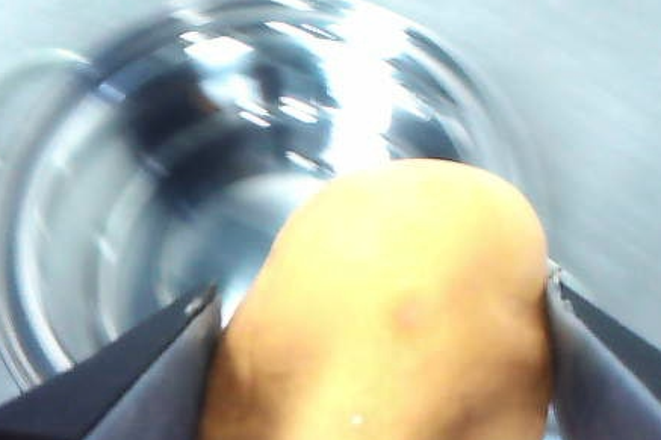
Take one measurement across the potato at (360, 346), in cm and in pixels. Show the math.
Real span ~ 5.5 cm
Edge pixels: (220, 346), (546, 346)
Span in pixels = 546 - 220 = 326 px
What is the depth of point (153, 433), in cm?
10.2
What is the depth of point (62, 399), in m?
0.09
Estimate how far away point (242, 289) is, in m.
0.38
